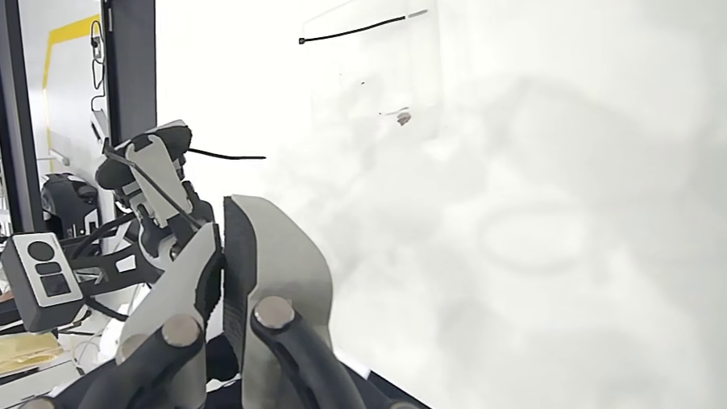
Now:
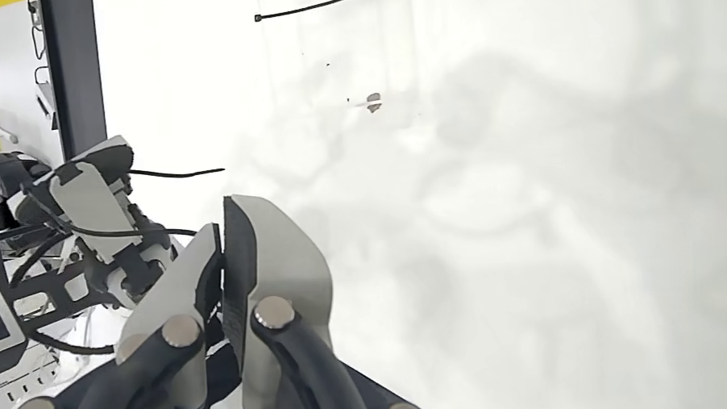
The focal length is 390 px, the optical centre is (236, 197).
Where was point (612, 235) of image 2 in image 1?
[627, 237]
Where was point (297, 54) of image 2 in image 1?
[335, 74]
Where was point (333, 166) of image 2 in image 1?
[364, 176]
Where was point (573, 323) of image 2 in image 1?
[593, 326]
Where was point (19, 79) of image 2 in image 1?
[76, 107]
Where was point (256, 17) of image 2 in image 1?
[300, 40]
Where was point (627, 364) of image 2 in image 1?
[647, 367]
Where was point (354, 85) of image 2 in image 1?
[386, 102]
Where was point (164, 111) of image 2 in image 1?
[211, 128]
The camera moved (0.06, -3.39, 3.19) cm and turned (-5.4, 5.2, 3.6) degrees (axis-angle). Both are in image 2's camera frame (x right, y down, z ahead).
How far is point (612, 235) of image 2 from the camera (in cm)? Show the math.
In image 1: (627, 237)
Lens distortion: too large to triangulate
Depth ≈ 21.0 cm
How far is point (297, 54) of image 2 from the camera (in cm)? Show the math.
In image 1: (335, 74)
Lens distortion: small
Corrected for the turn = (335, 74) rotated by (5.4, -5.2, -3.6) degrees = (292, 30)
Shift in y = 30 - 54 = -24 px
Pixels from centre = 30 - 197 = -167 px
Depth = (focal length * move down - pixels from centre * move ahead) / shift = (390 * (-3.39) - (-167) * 3.19) / (-24) = (-1322.1 - (-532.73)) / (-24) = -789.37 / (-24) = 32.9 cm
